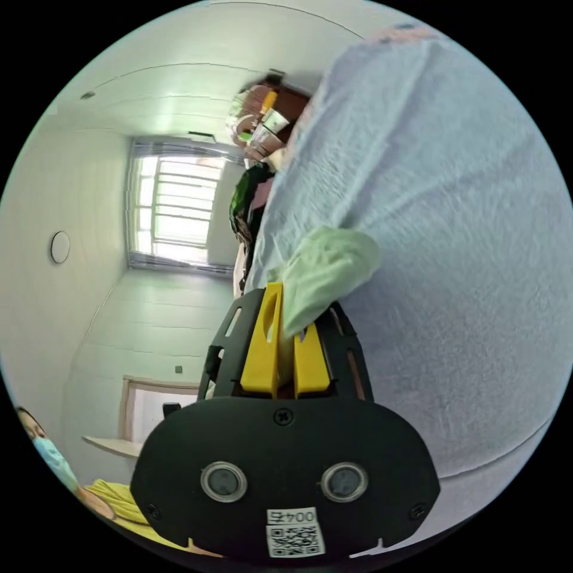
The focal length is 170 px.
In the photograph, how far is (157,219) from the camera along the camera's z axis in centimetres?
256.9

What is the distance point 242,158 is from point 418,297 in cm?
340.0

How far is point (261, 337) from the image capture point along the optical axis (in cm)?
7.9

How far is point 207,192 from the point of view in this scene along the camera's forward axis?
2641mm

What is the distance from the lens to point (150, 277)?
2.772 metres

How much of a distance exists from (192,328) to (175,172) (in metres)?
2.839

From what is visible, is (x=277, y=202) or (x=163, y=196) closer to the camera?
(x=277, y=202)

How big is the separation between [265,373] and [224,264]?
3869mm

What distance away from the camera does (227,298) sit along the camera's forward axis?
328.6 cm

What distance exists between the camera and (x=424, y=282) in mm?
102

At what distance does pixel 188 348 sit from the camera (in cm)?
217.0

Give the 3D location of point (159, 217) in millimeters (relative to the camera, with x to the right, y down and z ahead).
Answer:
(-2586, -1462, 2554)

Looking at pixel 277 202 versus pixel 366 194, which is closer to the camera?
pixel 366 194

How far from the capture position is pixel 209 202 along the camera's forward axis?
2.770m

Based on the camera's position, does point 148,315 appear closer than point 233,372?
No

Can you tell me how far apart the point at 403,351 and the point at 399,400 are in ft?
0.144

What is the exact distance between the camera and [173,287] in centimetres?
288.3

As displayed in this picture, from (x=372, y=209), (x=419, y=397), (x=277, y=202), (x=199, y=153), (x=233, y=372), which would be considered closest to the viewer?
(x=233, y=372)

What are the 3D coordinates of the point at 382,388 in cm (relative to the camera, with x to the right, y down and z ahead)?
(8.4, 8.7, 12.1)

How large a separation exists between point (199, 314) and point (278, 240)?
9.461 ft

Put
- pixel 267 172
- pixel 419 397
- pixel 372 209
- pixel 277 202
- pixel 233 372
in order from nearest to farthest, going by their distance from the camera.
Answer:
pixel 233 372 → pixel 419 397 → pixel 372 209 → pixel 277 202 → pixel 267 172

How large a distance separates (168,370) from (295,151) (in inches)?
104.00

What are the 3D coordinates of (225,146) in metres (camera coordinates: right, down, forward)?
(-1.100, -2.508, 2.135)
